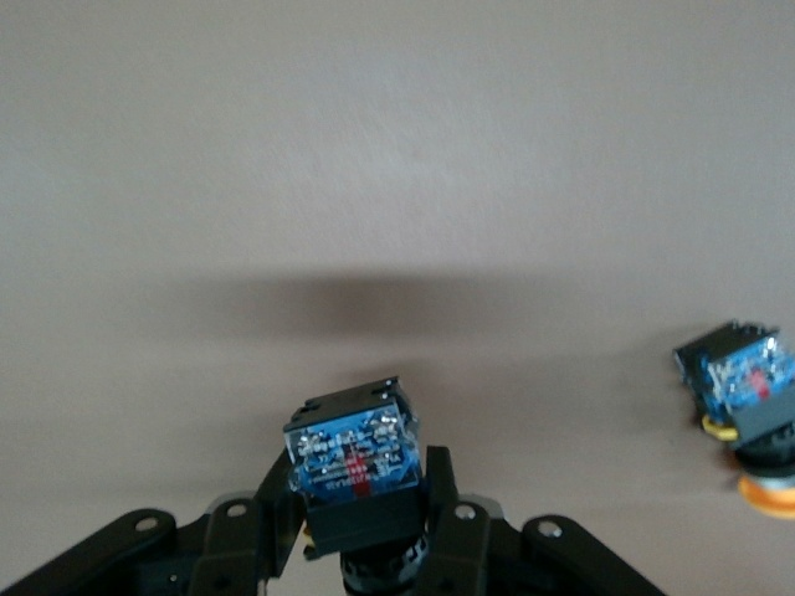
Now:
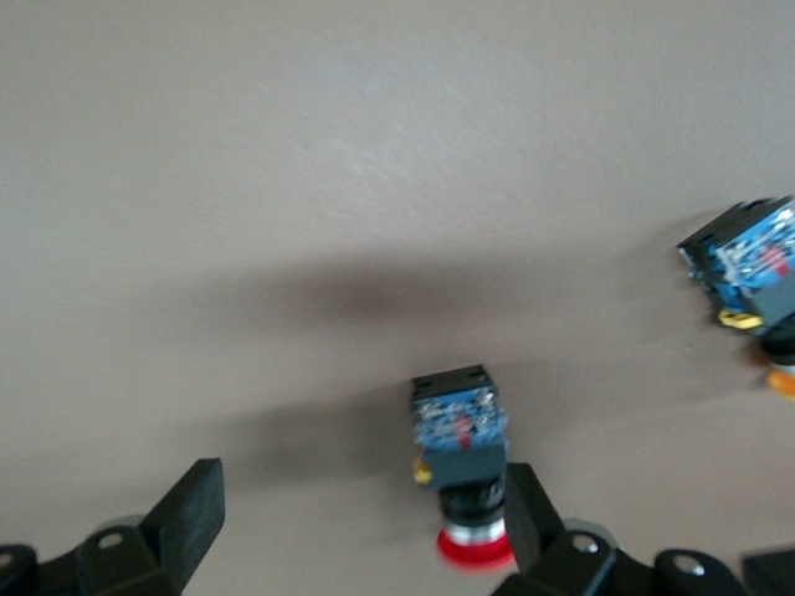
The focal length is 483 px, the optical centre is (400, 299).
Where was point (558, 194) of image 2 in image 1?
[571, 287]
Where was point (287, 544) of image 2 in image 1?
hidden
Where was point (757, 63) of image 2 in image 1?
[767, 200]
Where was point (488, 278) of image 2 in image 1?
[496, 353]
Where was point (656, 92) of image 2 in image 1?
[674, 210]
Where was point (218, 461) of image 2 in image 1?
on the gripper
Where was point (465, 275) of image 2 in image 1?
[474, 346]
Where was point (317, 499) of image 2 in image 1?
hidden
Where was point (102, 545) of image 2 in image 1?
on the gripper
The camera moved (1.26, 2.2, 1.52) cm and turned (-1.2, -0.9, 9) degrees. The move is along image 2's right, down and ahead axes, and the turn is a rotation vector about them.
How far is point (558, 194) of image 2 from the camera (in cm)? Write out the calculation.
Match in image 1: (571, 287)
Lens distortion: small
Without the rotation = (571, 287) rotated by (1.2, 0.9, -9) degrees = (575, 249)
Parallax in y = 249 - 194 = 55 px
Pixels from centre = 249 - 299 = -50 px
Depth = (focal length × move down - pixels from centre × move ahead) / parallax = (483 × 2.2 - (-50) × 1.52) / 55 = (1062.6 - (-76)) / 55 = 1138.6 / 55 = 20.7 cm
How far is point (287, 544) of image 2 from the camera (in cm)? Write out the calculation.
Match in image 1: hidden, so can't triangulate
Depth by eye ≈ 23.0 cm
